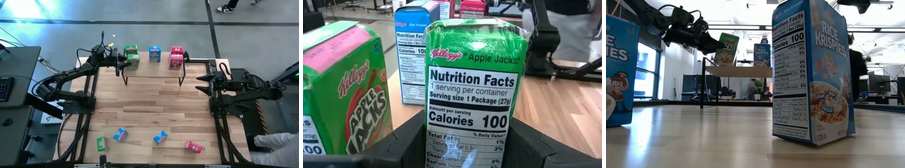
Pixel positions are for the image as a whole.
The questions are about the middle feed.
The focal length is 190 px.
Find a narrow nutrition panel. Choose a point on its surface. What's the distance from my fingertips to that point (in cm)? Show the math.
Where the fingertips would meet: pixel (463, 118), depth ≈ 11.0 cm
Narrow nutrition panel: pixel (470, 96), depth ≈ 7.7 cm
Forward = object depth − fingertip depth = 7.7 − 11.0 = -3.3 cm
Right of the fingertips ≈ 0.0 cm
Down from the fingertips ≈ -1.5 cm
Distance = √(forward² + right² + down²) = √((-3.3)² + 0.0² + (-1.5)²) = 3.6 cm
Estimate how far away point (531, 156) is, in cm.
6.6
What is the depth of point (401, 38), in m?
0.209
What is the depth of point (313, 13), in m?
2.833
